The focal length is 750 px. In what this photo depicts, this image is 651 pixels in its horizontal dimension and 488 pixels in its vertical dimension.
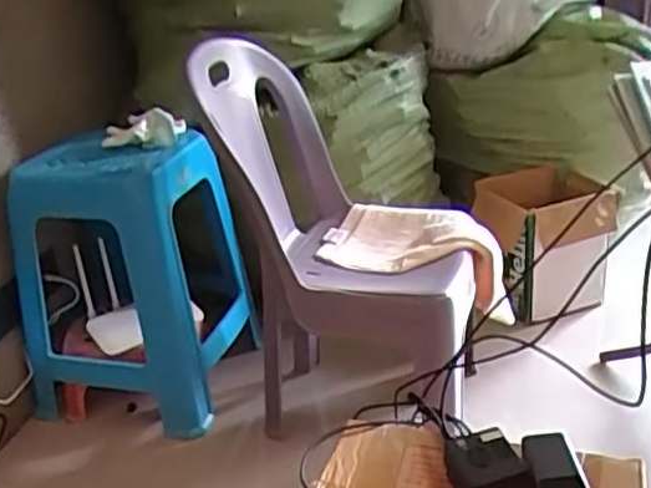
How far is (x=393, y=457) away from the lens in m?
0.952

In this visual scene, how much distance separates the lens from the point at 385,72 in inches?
60.21

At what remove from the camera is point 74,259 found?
4.457ft

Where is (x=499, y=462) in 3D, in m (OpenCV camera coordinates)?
(0.201, 0.252, 0.868)

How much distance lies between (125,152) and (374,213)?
439 mm

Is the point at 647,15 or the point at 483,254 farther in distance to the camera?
the point at 647,15

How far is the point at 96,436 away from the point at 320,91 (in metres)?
0.754

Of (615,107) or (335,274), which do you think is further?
(615,107)

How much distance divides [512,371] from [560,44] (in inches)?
32.74

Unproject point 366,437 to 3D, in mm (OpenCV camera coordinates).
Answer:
(53, 252, 977)

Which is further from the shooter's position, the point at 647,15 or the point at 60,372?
the point at 647,15

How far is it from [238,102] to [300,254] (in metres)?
0.295

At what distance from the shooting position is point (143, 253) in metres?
1.218

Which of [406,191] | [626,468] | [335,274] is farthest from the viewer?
[406,191]

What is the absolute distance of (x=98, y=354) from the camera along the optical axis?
1.311 m

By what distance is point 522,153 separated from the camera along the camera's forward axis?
1730mm

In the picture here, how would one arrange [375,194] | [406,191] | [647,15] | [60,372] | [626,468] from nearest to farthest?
[626,468]
[60,372]
[375,194]
[406,191]
[647,15]

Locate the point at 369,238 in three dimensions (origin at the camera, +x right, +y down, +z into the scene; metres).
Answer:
(0.075, -0.010, 1.286)

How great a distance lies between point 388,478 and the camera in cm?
91.7

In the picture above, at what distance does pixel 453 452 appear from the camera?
2.970ft

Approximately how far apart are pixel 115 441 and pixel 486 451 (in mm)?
726

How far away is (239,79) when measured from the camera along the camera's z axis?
116.5cm

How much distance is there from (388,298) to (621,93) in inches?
31.33
